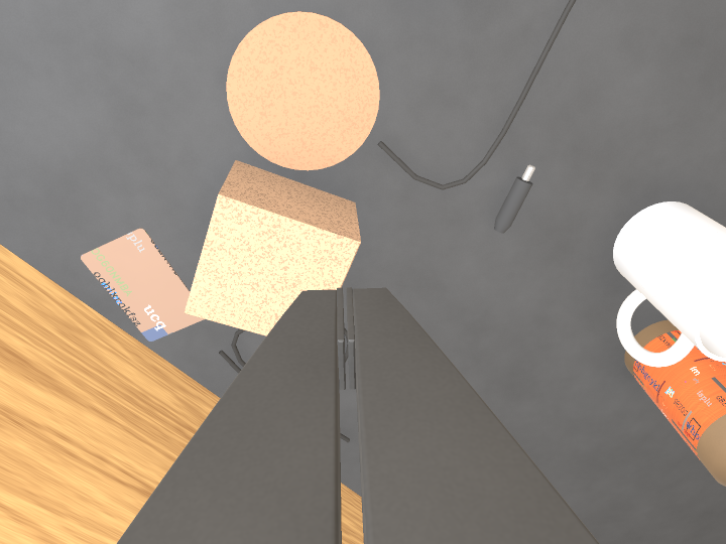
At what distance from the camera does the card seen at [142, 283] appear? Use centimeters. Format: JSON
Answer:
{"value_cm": 38.7}
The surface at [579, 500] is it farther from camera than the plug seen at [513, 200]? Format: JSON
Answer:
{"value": true}
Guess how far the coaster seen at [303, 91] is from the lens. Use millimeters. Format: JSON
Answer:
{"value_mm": 325}
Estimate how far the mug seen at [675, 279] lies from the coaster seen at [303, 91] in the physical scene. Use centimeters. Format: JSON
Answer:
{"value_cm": 26.6}
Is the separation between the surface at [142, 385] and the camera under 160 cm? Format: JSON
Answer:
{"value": true}
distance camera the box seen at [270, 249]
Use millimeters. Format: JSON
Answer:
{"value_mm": 307}
